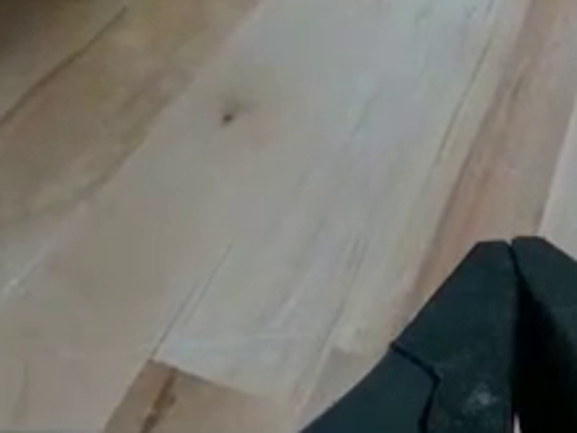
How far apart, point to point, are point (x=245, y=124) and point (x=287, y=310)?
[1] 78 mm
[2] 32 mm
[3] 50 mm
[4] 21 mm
[1] 78 mm
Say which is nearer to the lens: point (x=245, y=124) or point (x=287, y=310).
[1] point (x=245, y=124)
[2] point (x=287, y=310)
[2] point (x=287, y=310)
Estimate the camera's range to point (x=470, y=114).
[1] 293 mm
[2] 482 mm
[1] 293 mm
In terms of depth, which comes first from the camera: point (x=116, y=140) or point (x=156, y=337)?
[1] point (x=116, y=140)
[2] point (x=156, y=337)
[2] point (x=156, y=337)
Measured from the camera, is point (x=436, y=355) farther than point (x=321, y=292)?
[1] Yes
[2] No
[2] No
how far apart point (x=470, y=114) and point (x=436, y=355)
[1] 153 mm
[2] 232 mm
[2] 232 mm
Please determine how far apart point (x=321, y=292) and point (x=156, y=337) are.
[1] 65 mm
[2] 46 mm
[2] 46 mm
